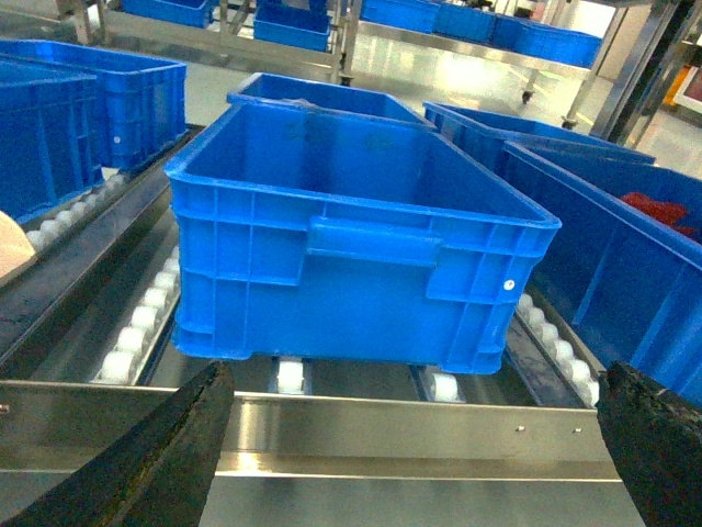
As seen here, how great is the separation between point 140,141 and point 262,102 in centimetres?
28.7

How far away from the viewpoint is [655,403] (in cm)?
8.7

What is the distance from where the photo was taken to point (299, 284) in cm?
36.1

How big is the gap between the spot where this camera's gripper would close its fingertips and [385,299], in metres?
0.28

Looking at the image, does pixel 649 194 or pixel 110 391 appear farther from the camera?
pixel 649 194

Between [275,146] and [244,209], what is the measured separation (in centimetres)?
43.9

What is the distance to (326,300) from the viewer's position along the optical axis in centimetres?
37.2

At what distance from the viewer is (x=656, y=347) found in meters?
0.44

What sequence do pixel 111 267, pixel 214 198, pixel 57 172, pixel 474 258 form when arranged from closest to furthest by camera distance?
pixel 214 198
pixel 474 258
pixel 111 267
pixel 57 172

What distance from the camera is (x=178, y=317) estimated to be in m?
0.38

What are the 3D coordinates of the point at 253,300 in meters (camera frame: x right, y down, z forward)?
(-0.088, 0.023, 0.365)

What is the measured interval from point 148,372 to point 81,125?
0.46 metres

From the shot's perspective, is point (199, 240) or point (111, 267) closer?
point (199, 240)

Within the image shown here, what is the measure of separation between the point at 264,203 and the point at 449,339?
0.21 meters

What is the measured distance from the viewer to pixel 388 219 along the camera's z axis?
33.8 centimetres

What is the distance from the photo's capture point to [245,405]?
0.34 m

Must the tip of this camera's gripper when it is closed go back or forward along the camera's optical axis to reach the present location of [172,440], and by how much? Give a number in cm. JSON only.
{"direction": "back", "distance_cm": 2.4}

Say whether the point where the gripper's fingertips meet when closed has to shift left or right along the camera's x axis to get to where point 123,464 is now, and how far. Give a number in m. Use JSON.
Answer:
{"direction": "left", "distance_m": 0.048}

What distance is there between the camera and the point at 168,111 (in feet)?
3.14

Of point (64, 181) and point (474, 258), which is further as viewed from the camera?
point (64, 181)

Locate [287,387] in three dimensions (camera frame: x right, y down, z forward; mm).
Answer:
(-62, 99, 378)

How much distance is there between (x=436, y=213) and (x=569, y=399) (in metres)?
0.23

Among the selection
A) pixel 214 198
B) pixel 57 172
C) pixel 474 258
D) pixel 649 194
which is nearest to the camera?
pixel 214 198

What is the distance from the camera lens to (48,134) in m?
0.58

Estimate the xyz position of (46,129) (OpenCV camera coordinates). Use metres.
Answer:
(-0.416, -0.190, 0.578)

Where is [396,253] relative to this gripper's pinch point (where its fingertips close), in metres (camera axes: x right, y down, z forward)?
(0.019, -0.038, 0.240)

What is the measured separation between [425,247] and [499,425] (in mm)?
173
